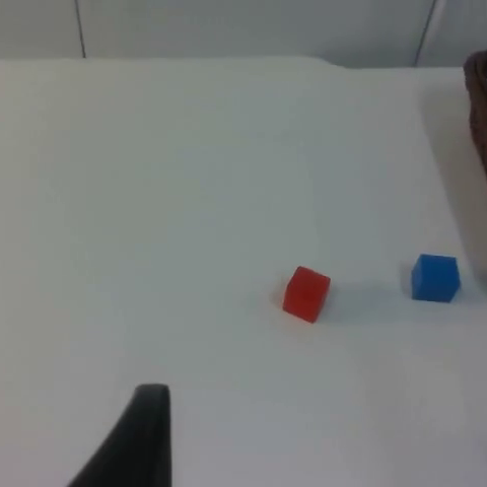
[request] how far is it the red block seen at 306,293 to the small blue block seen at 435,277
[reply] 0.106 m
